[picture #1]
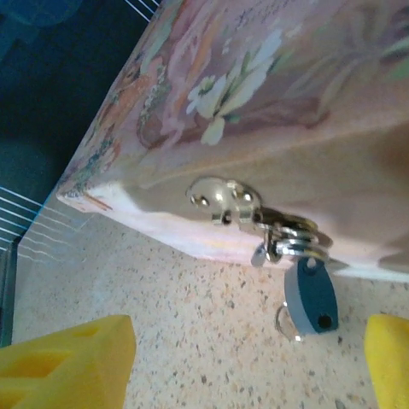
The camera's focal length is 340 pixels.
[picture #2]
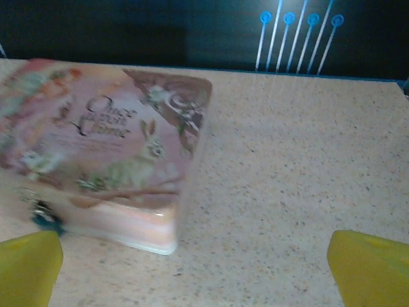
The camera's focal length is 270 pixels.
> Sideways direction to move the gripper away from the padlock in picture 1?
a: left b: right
a
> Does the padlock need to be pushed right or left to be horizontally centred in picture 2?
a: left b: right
b
